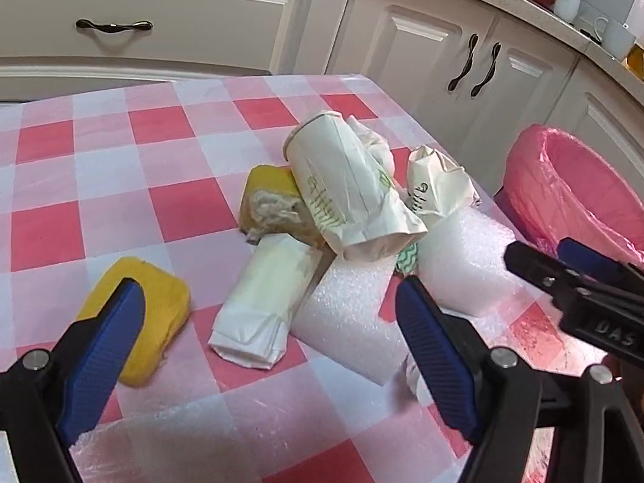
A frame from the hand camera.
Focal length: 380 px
The white wrapper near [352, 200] remains still. In the picture, must the yellow sponge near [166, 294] travel down or up to get to it? Up.
Horizontal position check: is the yellow sponge right or left of the white wrapper in the image? Left.
